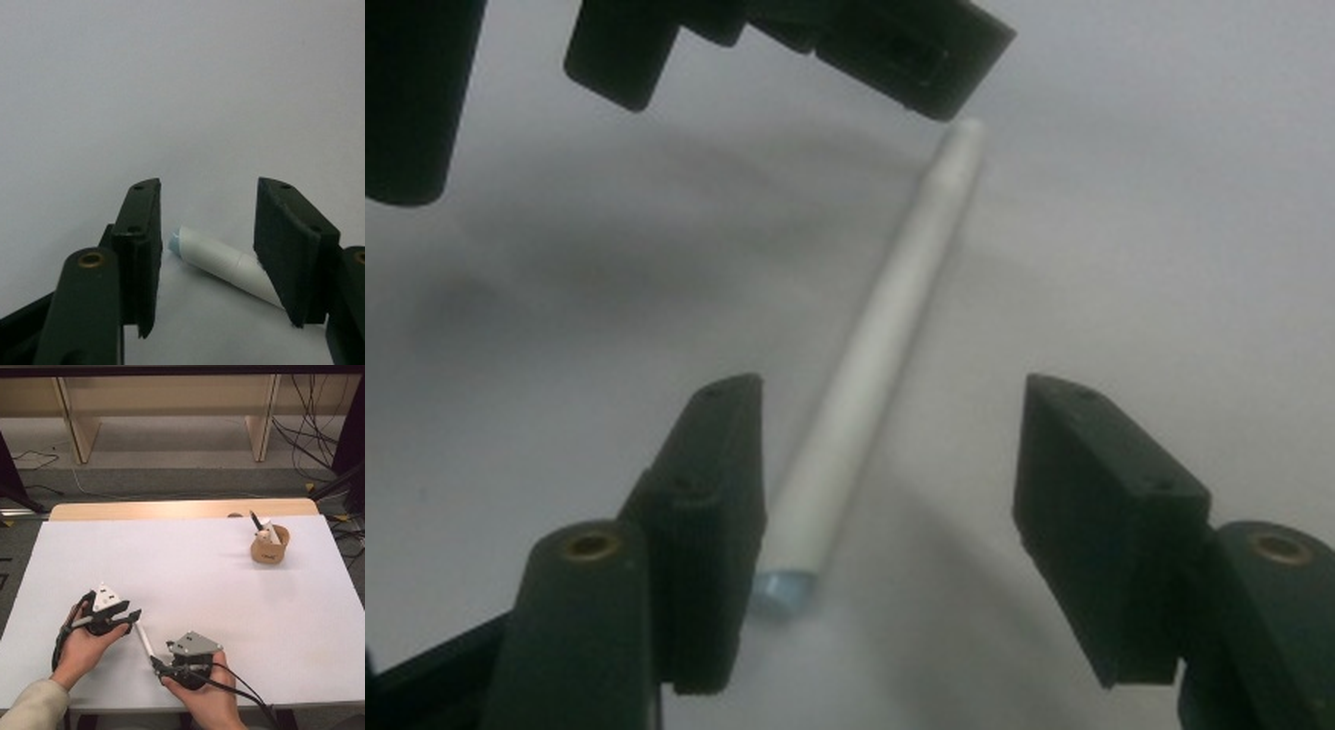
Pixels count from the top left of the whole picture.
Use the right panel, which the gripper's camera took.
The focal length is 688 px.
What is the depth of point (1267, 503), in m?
0.122
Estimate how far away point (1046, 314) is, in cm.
15.8
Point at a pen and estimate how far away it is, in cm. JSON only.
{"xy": [880, 349], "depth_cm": 14.1}
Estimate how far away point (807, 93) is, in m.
0.234
